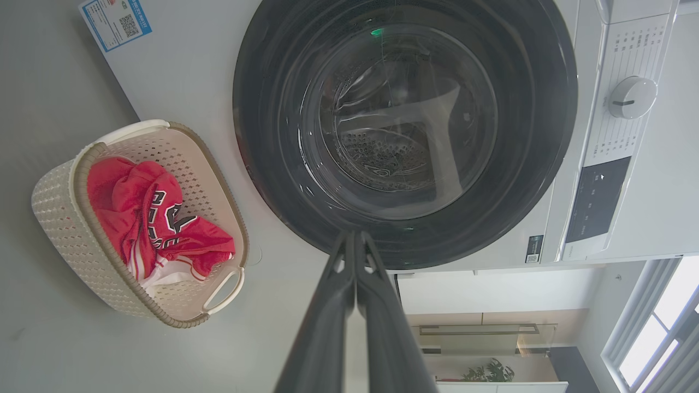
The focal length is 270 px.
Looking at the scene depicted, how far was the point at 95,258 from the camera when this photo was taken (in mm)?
251

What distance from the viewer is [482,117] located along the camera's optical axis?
37.7cm

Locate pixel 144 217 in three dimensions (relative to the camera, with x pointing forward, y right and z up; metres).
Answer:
(0.293, -0.232, -0.009)

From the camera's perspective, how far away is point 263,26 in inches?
12.68

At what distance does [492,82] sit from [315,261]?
417mm

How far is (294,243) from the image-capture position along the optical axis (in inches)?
20.18

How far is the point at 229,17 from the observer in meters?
0.331

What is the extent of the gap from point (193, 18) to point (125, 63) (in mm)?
131

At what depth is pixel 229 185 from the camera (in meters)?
0.456

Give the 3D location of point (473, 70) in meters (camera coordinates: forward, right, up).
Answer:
(0.350, 0.164, 0.187)

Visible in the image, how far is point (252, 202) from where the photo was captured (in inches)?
18.61

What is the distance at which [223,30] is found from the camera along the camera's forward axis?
1.112 ft

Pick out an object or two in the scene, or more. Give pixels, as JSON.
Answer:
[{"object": "red clothes", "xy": [130, 202]}, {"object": "white washing machine", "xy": [181, 70]}, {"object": "cream basket", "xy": [60, 213]}]
